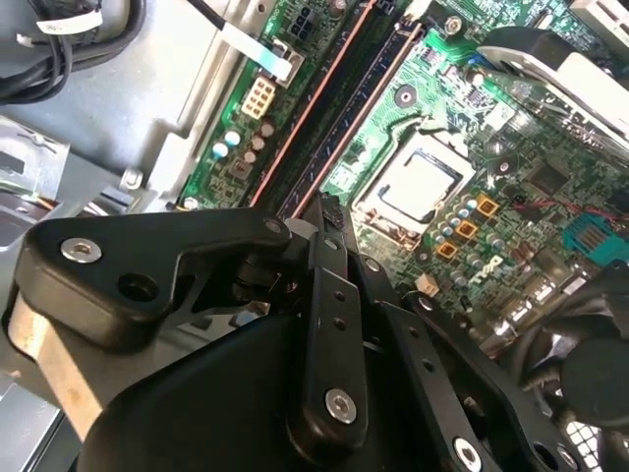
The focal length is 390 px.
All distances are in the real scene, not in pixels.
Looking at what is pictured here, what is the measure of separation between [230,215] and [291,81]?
0.385 feet

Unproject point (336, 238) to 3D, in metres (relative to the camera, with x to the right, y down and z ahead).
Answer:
(0.008, 0.001, 0.132)

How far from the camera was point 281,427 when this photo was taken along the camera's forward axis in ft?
0.20

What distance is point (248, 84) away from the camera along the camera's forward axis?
0.20m

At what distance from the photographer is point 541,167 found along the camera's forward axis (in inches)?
9.11

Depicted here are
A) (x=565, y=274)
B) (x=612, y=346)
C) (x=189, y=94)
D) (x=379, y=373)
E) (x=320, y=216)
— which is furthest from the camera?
(x=565, y=274)

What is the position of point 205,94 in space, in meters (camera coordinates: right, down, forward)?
(-0.061, -0.079, 0.219)

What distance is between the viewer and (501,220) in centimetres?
25.1

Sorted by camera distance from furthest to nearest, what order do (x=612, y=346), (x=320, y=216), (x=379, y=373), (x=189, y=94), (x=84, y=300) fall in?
(x=189, y=94), (x=612, y=346), (x=320, y=216), (x=379, y=373), (x=84, y=300)

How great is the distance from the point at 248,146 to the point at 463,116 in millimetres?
121

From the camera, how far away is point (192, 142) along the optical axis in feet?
0.75

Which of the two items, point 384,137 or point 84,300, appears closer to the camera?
point 84,300

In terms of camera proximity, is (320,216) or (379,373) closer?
(379,373)

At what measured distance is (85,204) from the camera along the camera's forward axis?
203 mm

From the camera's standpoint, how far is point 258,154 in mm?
216

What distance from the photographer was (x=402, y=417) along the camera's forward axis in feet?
0.24

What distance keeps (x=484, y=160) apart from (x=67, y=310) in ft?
0.74

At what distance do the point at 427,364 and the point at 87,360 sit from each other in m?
0.07

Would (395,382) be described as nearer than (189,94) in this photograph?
Yes

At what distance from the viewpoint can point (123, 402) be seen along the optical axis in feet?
0.18

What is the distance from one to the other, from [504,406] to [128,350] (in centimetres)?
8.0

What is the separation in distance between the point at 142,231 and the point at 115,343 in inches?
1.02

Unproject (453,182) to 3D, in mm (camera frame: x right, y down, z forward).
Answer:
(83, -31, 231)
